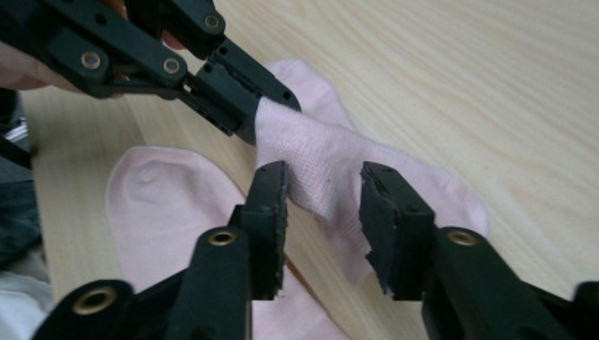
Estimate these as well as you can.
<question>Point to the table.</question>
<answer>(x=462, y=74)</answer>
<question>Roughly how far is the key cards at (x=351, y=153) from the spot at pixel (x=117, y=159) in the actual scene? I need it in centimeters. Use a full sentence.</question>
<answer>This photo doesn't show any key cards.</answer>
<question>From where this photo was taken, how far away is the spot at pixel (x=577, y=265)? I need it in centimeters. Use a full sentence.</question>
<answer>From the lens, the spot at pixel (x=577, y=265) is about 14.9 cm away.</answer>
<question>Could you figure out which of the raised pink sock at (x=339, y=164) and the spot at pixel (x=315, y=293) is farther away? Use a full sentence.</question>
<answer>Between the raised pink sock at (x=339, y=164) and the spot at pixel (x=315, y=293), the greater distance from the camera belongs to the spot at pixel (x=315, y=293).</answer>
